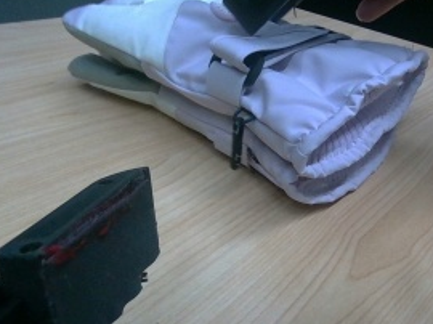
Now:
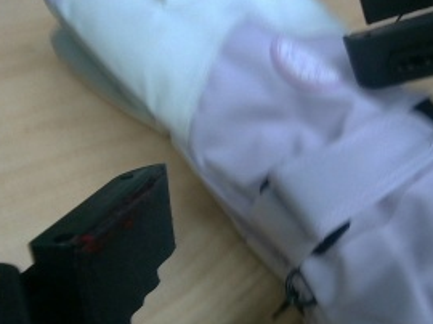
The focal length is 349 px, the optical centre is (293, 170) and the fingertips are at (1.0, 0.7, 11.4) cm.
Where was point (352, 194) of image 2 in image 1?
[263, 41]
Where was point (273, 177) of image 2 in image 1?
[215, 44]
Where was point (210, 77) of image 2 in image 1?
[174, 25]
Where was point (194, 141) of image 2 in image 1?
[168, 63]
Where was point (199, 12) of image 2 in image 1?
[164, 2]
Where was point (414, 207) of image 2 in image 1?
[312, 58]
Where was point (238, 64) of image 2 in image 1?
[191, 17]
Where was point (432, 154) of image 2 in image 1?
[317, 32]
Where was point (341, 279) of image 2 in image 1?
[266, 95]
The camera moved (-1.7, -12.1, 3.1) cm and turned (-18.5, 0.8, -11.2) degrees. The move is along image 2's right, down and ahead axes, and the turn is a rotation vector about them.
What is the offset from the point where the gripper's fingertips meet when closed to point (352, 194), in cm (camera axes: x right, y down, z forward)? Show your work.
In image 1: (263, 41)
Lens distortion: small
Corrected for the turn = (263, 41) rotated by (18.5, -0.8, 11.2) degrees = (295, -115)
Disparity in y = -115 - 194 = -309 px
Pixels from centre = -115 - 170 = -285 px
Depth = (focal length · move down - pixels from centre · move ahead) / disparity = (349 · (-12.1) - (-285) · 3.1) / (-309) = (-4222.9 - (-883.5)) / (-309) = -3339.4 / (-309) = 10.8 cm
Right of the camera = (x - centre x) · depth / focal length = (352 - 293) · 10.8 / 349 = 1.8 cm
Down from the camera = (y - centre y) · depth / focal length = (194 - 170) · 10.8 / 349 = 0.7 cm
From the fingertips = (right, down, depth) - fingertips = (1.8, 0.7, 10.8) - (1.0, 0.7, 11.4) = (0.8, 0.0, -0.6) cm
Is that point where the fingertips would close? yes
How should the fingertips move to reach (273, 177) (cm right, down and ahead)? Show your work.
In image 1: (215, 44)
Lens distortion: small
Corrected for the turn = (215, 44) rotated by (18.5, -0.8, 11.2) degrees = (237, -124)
Disparity in y = -124 - 177 = -301 px
Pixels from centre = -124 - 170 = -294 px
Depth = (focal length · move down - pixels from centre · move ahead) / disparity = (349 · (-12.1) - (-294) · 3.1) / (-301) = (-4222.9 - (-911.4)) / (-301) = -3311.5 / (-301) = 11.0 cm
Right of the camera = (x - centre x) · depth / focal length = (273 - 293) · 11.0 / 349 = -0.6 cm
Down from the camera = (y - centre y) · depth / focal length = (177 - 170) · 11.0 / 349 = 0.2 cm
From the fingertips = (right, down, depth) - fingertips = (-0.6, 0.2, 11.0) - (1.0, 0.7, 11.4) = (-1.6, -0.5, -0.4) cm
Is that point where the fingertips would close? yes
